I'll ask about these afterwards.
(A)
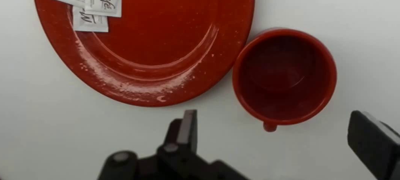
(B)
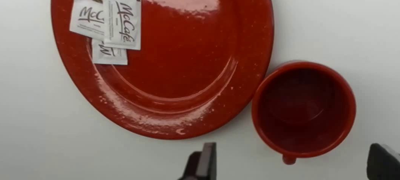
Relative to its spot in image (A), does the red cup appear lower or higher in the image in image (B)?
Lower
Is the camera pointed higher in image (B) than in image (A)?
Yes
